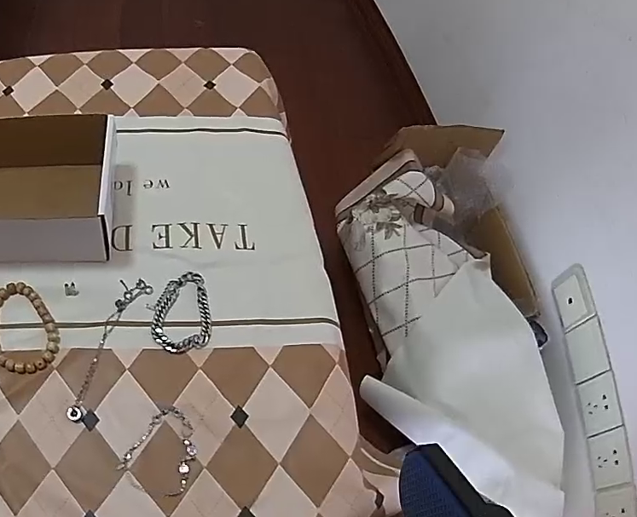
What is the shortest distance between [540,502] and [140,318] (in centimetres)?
62.7

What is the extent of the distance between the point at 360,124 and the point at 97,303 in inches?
39.31

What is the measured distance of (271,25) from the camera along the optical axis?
142.4 centimetres

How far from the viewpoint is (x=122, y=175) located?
49.6 centimetres

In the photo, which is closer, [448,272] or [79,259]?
[79,259]

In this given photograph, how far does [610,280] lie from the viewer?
74.3 centimetres

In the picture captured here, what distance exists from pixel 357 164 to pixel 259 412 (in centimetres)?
88.9

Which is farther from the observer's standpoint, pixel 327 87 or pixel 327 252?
pixel 327 87

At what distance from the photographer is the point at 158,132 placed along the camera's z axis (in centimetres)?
53.6

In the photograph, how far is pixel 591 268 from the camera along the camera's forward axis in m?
0.78

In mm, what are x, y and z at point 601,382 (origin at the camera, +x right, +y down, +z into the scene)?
(467, 181, 741)

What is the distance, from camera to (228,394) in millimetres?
416

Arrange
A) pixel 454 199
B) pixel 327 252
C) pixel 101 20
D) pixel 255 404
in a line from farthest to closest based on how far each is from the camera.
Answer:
pixel 101 20, pixel 327 252, pixel 454 199, pixel 255 404

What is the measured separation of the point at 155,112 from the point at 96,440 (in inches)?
14.15

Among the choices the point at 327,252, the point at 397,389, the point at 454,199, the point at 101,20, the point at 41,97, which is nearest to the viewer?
the point at 41,97

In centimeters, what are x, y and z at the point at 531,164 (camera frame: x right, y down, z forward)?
(40.7, -17.5, 92.2)

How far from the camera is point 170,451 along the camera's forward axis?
380mm

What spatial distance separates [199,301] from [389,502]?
0.25 m

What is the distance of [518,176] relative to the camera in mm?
961

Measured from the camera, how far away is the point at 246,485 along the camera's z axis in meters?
0.38

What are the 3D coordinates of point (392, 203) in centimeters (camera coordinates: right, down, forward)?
(12.7, -9.1, 88.2)

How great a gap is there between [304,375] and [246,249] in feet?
0.43
